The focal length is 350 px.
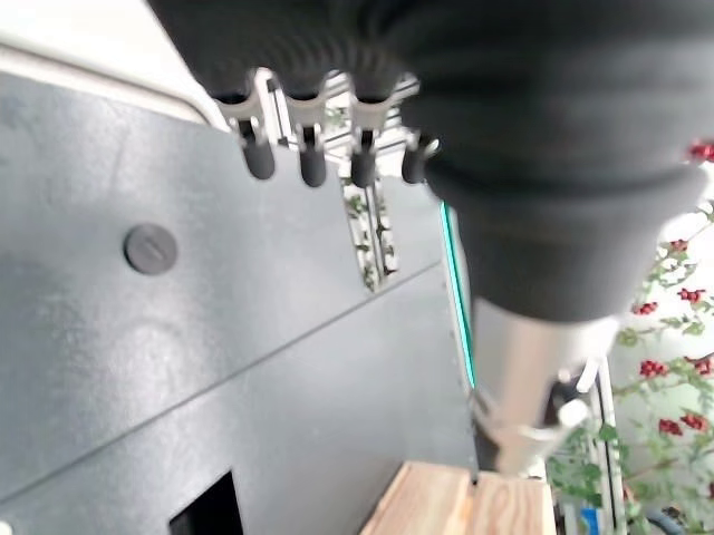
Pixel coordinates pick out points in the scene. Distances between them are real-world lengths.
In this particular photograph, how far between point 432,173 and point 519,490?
14.17 inches

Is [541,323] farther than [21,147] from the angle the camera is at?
No

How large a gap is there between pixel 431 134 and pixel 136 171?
0.15 meters

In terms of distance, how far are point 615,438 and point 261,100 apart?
2.781 feet

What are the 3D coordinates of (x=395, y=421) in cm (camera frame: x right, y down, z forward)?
(3.3, 14.6, 38.1)

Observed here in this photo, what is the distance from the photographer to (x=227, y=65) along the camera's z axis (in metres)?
0.08

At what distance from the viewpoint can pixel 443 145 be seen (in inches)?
2.53

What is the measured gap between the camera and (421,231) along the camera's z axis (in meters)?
0.55

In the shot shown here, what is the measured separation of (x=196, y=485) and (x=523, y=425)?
161 millimetres

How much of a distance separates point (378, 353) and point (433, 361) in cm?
18.8

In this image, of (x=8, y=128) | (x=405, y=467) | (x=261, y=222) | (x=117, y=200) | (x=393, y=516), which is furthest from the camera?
(x=405, y=467)

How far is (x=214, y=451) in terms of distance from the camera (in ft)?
0.59

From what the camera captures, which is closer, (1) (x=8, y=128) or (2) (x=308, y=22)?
(2) (x=308, y=22)

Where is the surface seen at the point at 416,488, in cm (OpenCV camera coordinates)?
(5.1, 19.9, 34.7)

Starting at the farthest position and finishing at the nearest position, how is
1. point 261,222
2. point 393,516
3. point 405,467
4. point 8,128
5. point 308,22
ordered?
point 405,467 → point 393,516 → point 261,222 → point 8,128 → point 308,22

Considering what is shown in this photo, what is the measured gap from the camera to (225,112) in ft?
0.37

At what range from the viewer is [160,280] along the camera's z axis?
0.16 meters

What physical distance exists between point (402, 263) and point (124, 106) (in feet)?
1.12

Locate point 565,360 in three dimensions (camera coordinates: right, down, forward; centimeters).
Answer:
(4.0, 1.5, 7.0)

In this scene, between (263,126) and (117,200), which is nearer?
(263,126)

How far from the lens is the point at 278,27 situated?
0.07 m

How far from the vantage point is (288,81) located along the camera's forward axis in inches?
3.64

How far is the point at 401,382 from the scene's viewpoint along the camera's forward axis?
0.41 metres
